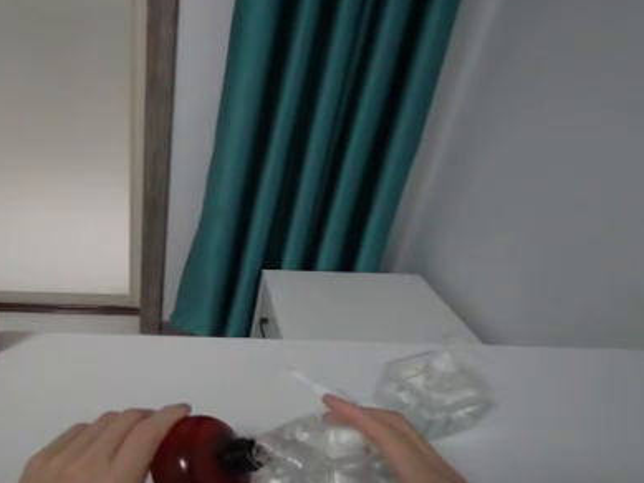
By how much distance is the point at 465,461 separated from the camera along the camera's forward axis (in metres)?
0.53

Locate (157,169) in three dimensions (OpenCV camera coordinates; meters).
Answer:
(-0.412, -0.243, 1.253)

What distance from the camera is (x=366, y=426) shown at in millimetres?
328

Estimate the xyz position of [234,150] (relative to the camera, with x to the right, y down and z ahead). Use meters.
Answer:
(-0.195, -0.273, 1.142)

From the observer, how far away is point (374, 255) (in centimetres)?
142.9

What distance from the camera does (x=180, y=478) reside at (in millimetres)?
301

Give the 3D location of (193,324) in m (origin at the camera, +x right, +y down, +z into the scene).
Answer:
(-0.381, 0.327, 1.521)

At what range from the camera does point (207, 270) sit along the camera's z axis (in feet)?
4.48

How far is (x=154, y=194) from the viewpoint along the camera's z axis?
1310 mm

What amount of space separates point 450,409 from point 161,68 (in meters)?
1.04

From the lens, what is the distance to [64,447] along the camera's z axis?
12.21 inches

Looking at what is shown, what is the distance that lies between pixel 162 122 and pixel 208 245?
0.43 meters

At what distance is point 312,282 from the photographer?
1240mm

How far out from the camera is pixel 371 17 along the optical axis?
3.334ft

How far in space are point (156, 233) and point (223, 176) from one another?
349 mm
